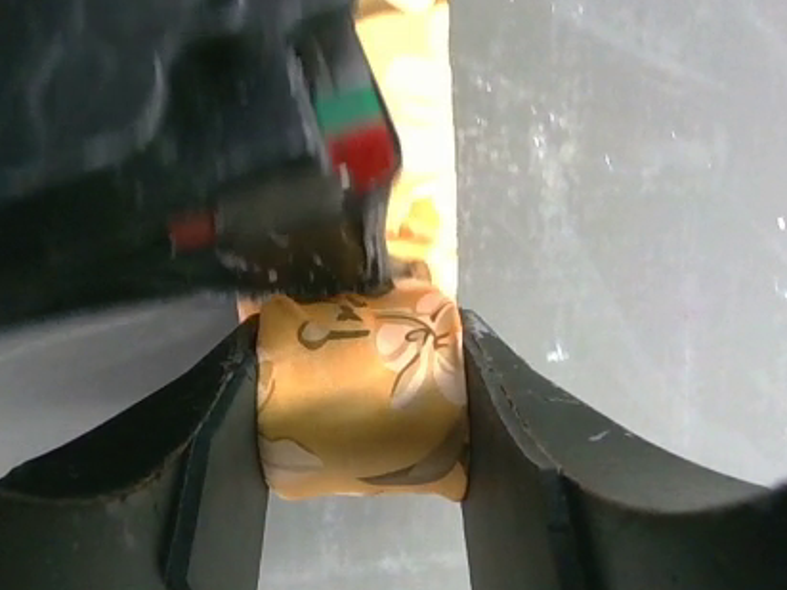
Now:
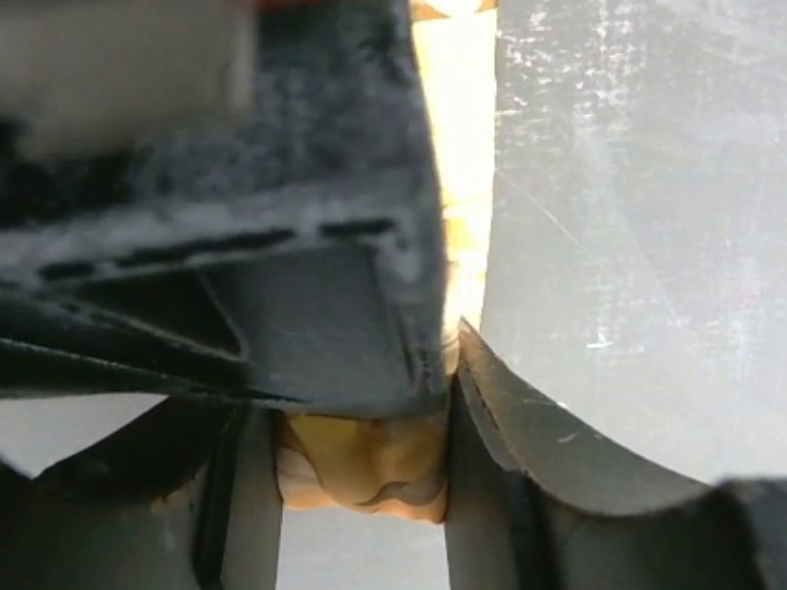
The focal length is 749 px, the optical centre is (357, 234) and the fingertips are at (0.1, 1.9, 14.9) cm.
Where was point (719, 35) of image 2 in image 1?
[654, 69]
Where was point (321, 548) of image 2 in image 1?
[286, 570]
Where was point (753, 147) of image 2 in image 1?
[689, 171]
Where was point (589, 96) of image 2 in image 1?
[543, 119]
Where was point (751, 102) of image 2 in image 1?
[685, 129]
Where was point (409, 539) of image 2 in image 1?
[378, 559]
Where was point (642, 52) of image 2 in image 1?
[589, 81]
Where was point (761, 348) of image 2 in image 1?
[705, 363]
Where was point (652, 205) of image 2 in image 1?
[601, 221]
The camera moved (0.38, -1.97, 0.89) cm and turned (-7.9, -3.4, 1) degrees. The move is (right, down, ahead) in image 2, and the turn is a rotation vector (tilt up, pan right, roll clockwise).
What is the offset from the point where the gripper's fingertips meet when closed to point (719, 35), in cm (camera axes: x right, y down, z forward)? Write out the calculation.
Same point in image 1: (654, 69)
Lens distortion: small
Corrected for the turn = (654, 69) rotated by (7.9, 3.4, -1) degrees = (717, -56)
Disparity in y = -56 − 35 = -91 px
Pixels from centre = -56 − 234 = -290 px
Depth = (focal length × move down − pixels from centre × move ahead) ÷ disparity = (749 × (-1.97) − (-290) × 0.89) ÷ (-91) = (-1475.53 − (-258.1)) ÷ (-91) = -1217.43 ÷ (-91) = 13.4 cm
Right of the camera = (x − centre x) × depth ÷ focal length = (719 − 357) × 13.4 ÷ 749 = 6.5 cm
Down from the camera = (y − centre y) × depth ÷ focal length = (35 − 234) × 13.4 ÷ 749 = -3.6 cm
Offset = (right, down, depth) − fingertips = (6.5, -3.6, 13.4) − (0.1, 1.9, 14.9) = (6.4, -5.5, -1.5) cm
If I closed now, would that point be between the fingertips? no
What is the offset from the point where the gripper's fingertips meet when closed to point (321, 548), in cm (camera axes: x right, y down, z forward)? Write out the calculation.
Same point in image 1: (286, 570)
Lens distortion: small
Corrected for the turn = (286, 570) rotated by (7.9, 3.4, -1) degrees = (338, 452)
Disparity in y = 452 − 548 = -96 px
Pixels from centre = 452 − 234 = 218 px
Depth = (focal length × move down − pixels from centre × move ahead) ÷ disparity = (749 × (-1.97) − 218 × 0.89) ÷ (-96) = (-1475.53 − 194.02) ÷ (-96) = -1669.55 ÷ (-96) = 17.4 cm
Right of the camera = (x − centre x) × depth ÷ focal length = (321 − 357) × 17.4 ÷ 749 = -0.8 cm
Down from the camera = (y − centre y) × depth ÷ focal length = (548 − 234) × 17.4 ÷ 749 = 7.3 cm
Offset = (right, down, depth) − fingertips = (-0.8, 7.3, 17.4) − (0.1, 1.9, 14.9) = (-0.9, 5.4, 2.5) cm
If I closed now, would that point be between the fingertips? no
